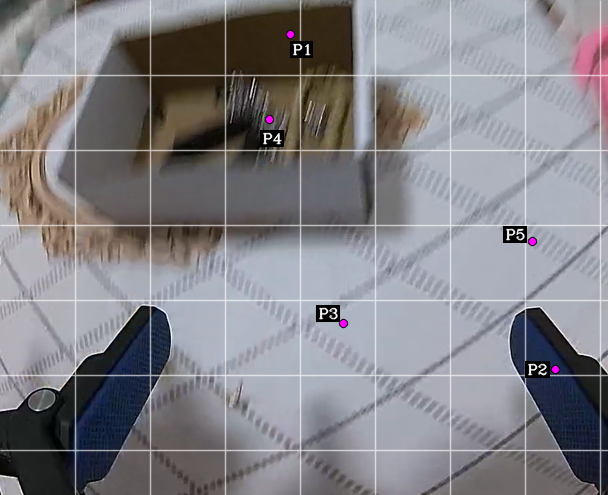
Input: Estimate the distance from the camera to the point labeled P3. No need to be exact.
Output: 23cm
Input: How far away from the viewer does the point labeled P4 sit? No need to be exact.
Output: 28cm
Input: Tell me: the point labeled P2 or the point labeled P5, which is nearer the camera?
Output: the point labeled P2
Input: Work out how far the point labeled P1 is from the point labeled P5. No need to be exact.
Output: 20cm
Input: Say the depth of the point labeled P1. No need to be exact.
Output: 25cm
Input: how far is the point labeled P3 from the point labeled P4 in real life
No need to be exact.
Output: 15cm
